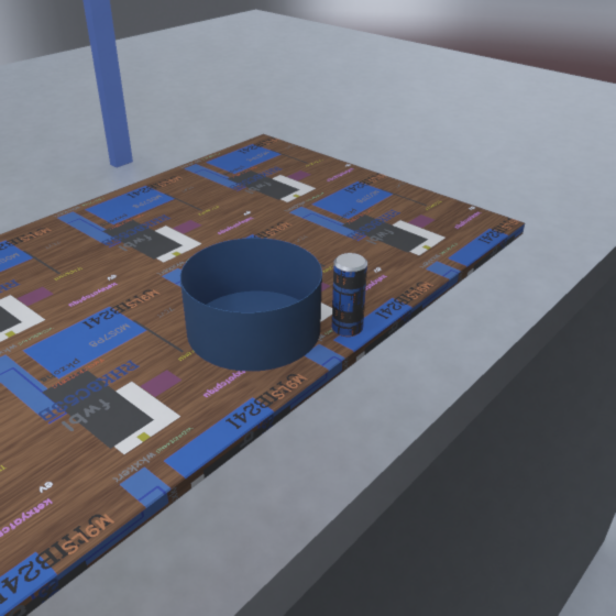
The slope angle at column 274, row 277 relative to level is 90 deg.
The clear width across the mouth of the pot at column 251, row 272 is 22.3 cm.
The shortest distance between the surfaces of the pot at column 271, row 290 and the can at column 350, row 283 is 1.8 cm.
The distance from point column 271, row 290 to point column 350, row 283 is 21.4 cm.
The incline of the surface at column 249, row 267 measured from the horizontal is 90 deg.
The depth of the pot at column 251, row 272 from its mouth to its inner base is 10.9 cm.
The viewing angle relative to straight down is 55 deg.
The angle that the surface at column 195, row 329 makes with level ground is 89 deg.
